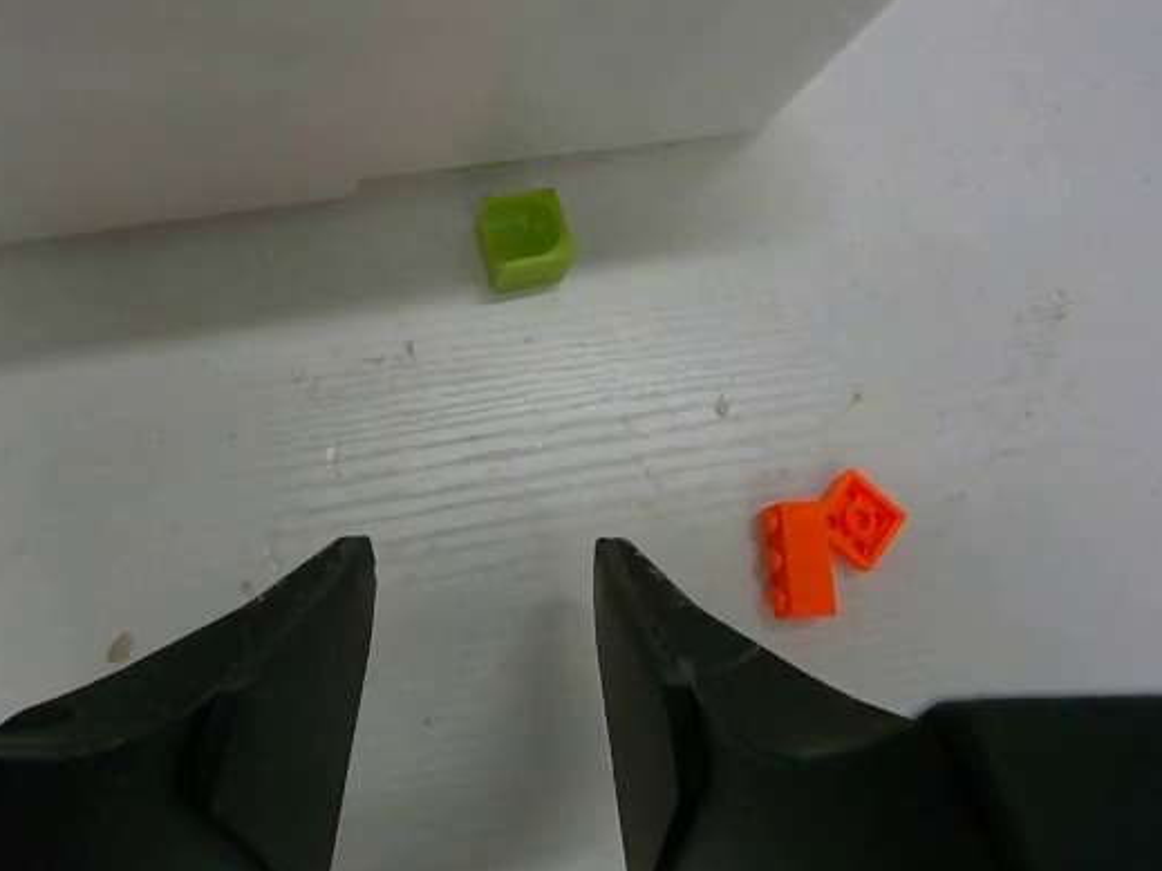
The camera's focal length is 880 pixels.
Prompt: Would the lime green lego go between two walls 7.4mm apart?
Response: No.

